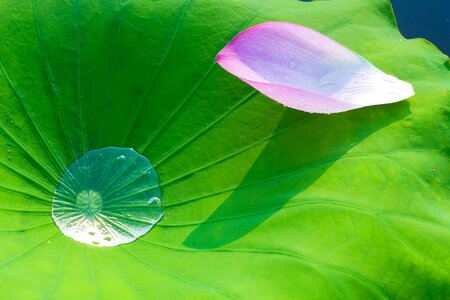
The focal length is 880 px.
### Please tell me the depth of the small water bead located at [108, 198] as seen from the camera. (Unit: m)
It's roughly 0.431 m from the lens.

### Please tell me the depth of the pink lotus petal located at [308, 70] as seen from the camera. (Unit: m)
It's roughly 0.421 m from the lens.

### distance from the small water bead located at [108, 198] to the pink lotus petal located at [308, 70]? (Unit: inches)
That's roughly 4.6 in.

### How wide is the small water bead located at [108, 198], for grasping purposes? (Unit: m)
I'd put it at 0.055 m.

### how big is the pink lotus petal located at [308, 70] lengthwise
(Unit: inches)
Around 3.6 in long.

